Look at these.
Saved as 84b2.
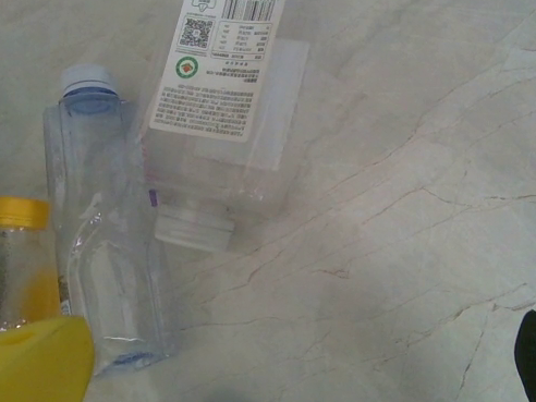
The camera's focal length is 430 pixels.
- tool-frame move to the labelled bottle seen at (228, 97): left: 38 millimeters, up: 10 millimeters, forward: 149 millimeters
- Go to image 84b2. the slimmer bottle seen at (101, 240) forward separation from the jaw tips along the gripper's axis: 117 millimeters
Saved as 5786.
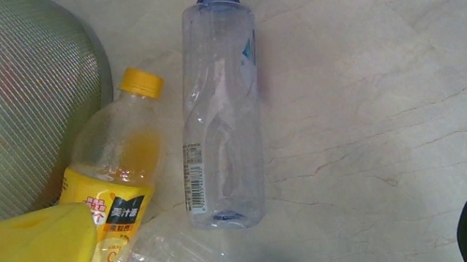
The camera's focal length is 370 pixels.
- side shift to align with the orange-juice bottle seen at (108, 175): left: 112 millimeters
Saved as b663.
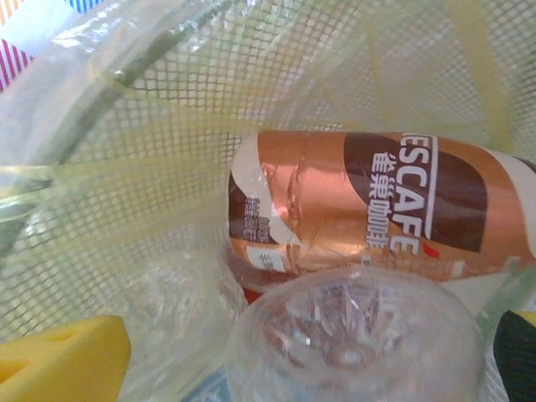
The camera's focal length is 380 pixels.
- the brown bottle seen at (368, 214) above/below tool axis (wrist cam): up: 9 millimeters
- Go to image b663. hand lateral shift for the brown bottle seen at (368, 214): right: 19 millimeters
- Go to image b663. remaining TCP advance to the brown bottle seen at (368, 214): 42 millimeters
